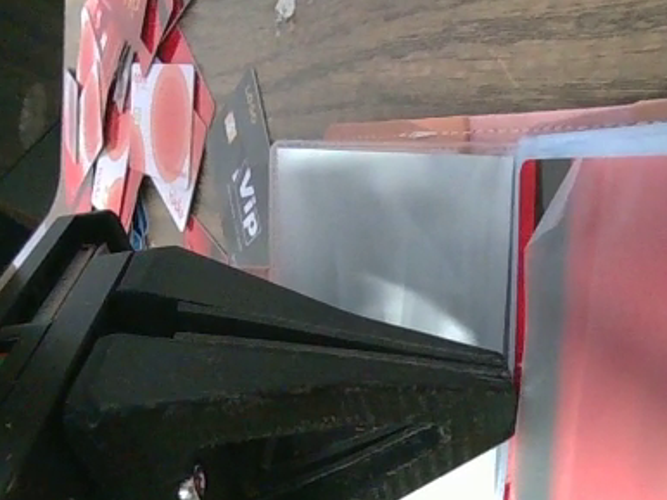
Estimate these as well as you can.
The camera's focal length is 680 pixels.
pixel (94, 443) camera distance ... 108mm
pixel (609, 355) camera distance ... 103mm
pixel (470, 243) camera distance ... 144mm
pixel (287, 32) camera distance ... 233mm
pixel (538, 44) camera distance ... 137mm
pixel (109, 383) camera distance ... 111mm
